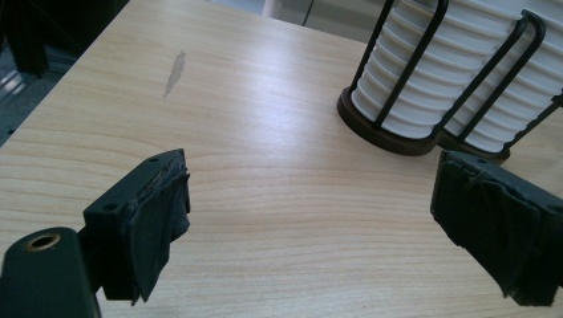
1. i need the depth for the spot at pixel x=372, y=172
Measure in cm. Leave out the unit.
23.3
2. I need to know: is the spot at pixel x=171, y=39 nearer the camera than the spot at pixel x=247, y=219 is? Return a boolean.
False
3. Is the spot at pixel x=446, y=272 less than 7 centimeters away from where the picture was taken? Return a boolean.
False
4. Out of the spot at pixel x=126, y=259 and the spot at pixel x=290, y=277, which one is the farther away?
spot at pixel x=290, y=277
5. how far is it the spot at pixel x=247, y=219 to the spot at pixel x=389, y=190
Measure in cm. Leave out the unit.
11.8
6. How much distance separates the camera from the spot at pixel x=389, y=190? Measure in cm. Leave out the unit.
22.2
